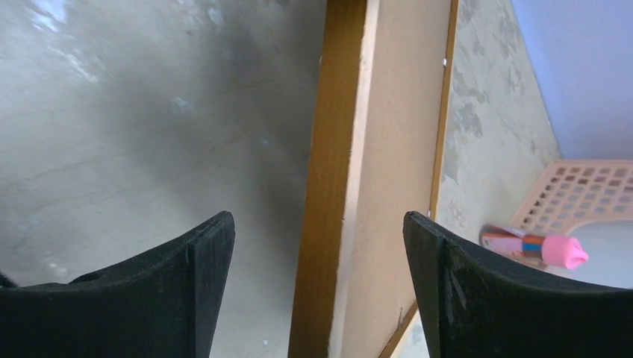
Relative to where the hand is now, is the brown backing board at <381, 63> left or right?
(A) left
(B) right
(B)
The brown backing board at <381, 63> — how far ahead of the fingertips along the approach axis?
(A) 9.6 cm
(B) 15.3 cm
(A)
